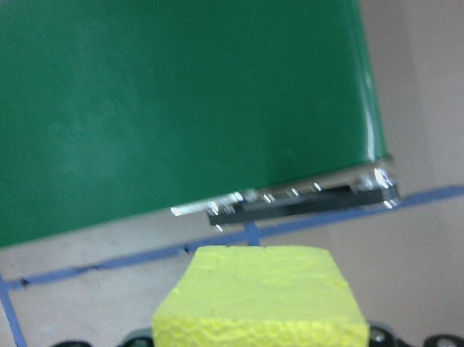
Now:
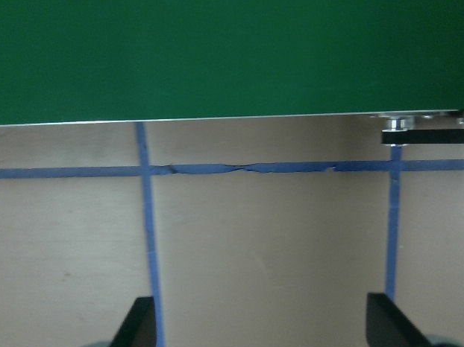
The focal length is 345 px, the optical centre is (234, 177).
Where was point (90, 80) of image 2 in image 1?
out of view
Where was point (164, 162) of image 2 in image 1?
[15, 276]
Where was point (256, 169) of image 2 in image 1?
[106, 265]
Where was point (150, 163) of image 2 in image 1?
[3, 279]
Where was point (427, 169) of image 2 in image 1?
[288, 230]
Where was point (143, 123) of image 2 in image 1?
out of view
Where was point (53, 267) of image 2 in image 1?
out of view
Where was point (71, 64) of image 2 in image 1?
out of view
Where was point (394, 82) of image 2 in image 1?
[167, 170]
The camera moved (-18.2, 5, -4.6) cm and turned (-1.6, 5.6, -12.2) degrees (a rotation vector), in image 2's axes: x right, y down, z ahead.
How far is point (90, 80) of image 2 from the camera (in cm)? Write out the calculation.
In image 1: out of view, so can't triangulate
Depth ≈ 26.9 cm
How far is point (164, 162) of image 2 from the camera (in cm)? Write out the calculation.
In image 1: (15, 276)
Lens distortion: small
With the camera's turn undone = (15, 276) rotated by (1.6, -5.6, 12.2) degrees = (-50, 217)
Parallax in x = -50 - 164 = -214 px
Pixels from centre = -50 - 234 = -284 px
Depth = (focal length × move right - pixels from centre × move ahead) / parallax = (345 × (-18.2) - (-284) × (-4.6)) / (-214) = (-6279 - 1306.4) / (-214) = -7585.4 / (-214) = 35.4 cm
